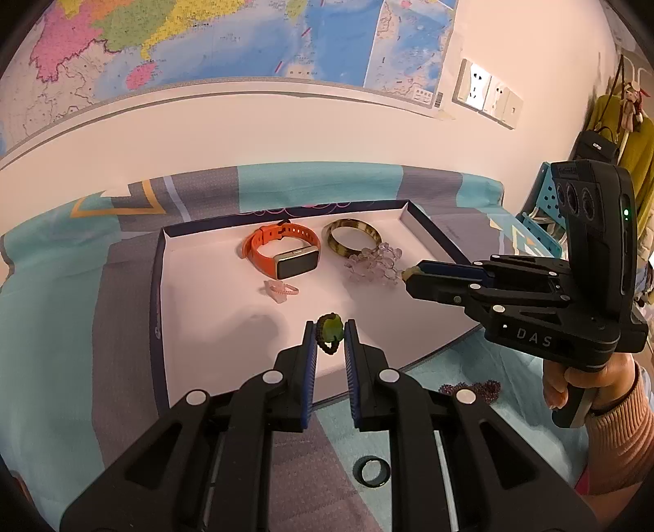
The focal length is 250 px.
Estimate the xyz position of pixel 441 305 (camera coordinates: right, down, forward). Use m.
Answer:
(0.114, 0.041, 0.234)

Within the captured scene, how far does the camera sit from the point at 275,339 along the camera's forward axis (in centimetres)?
18.0

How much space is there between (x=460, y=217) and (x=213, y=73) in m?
0.412

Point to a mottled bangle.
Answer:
(353, 242)

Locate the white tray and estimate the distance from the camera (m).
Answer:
[204, 295], 0.193 m

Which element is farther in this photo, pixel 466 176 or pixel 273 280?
pixel 466 176

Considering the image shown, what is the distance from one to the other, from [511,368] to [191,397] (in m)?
0.266

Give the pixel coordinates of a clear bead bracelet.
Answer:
(374,264)

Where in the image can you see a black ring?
(371, 470)

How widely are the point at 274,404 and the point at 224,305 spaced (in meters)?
0.139

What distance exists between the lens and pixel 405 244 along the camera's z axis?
0.970 feet

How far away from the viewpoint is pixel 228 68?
0.646 ft

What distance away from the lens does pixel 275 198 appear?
1.035 ft

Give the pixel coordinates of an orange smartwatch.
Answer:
[282, 254]

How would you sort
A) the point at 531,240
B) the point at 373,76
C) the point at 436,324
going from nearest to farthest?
the point at 436,324 → the point at 373,76 → the point at 531,240

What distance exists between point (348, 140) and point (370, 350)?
1.011 feet

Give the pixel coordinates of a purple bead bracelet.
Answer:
(489, 391)

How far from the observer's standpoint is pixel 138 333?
0.153 m

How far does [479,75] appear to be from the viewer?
29.1 centimetres

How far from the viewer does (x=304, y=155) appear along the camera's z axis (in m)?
0.315

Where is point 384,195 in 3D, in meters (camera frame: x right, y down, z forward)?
(0.089, -0.111, 0.387)

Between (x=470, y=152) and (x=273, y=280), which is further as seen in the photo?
(x=470, y=152)

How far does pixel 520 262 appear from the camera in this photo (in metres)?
0.158
